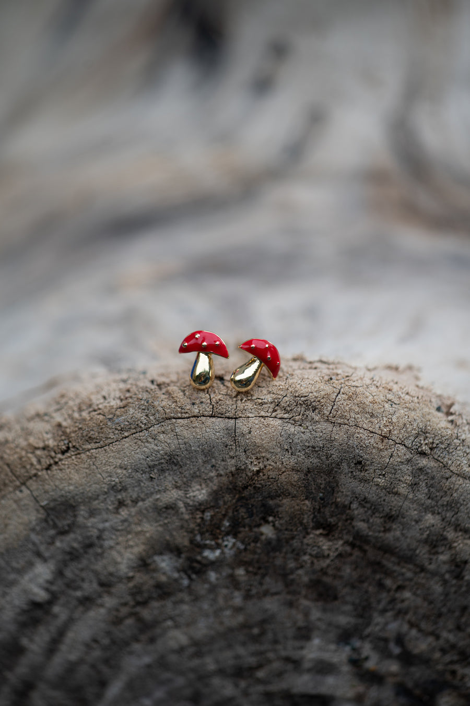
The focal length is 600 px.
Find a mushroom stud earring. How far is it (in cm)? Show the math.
Location: (203, 356)
Edges: (201, 389), (204, 331)
Apparent span = sqrt((204 - 201)^2 + (389 - 331)^2) = 58 px
Physical span: about 1.1 cm
Depth = focal length * physical span / apparent span = 600 * 1.1 / 58 = 11.4 cm
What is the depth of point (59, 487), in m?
0.106
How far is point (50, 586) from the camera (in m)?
0.106
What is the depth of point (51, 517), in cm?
10.6
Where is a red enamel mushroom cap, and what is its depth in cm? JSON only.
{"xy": [203, 344], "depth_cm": 11.6}
